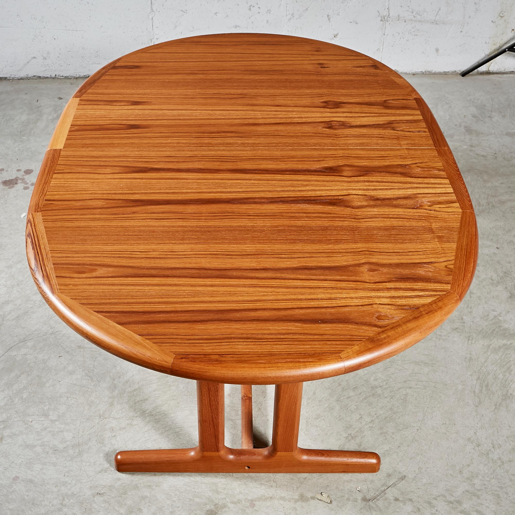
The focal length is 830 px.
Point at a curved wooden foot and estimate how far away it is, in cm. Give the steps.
Pixel: (246, 457)
Opposite edges: (116, 455), (374, 453)
Span in the image = sqrt((374 - 116)^2 + (455 - 453)^2) = 258 px
Actual span ≈ 69.6 cm
Distance = focal length * actual span / span in the image = 830 * 69.6 / 258 = 223.9 cm
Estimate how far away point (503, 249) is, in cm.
295.2
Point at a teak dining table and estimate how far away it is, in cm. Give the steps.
Pixel: (248, 228)
Opposite edges: (32, 194), (474, 262)
Span in the image = sqrt((474 - 32)^2 + (262 - 194)^2) = 447 px
Actual span ≈ 101.6 cm
Distance = focal length * actual span / span in the image = 830 * 101.6 / 447 = 188.7 cm
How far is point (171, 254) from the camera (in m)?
1.777
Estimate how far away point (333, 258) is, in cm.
177.6
